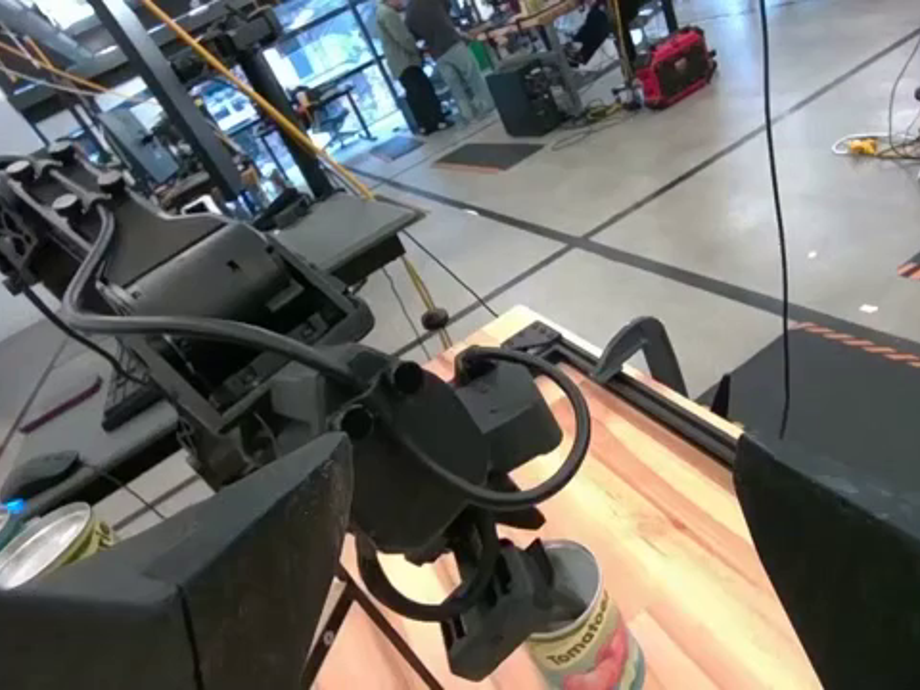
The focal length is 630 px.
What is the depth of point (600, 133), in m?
4.499
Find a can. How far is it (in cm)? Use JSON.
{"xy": [585, 652], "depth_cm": 32.1}
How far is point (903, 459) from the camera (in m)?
1.403
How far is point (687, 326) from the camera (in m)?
2.213
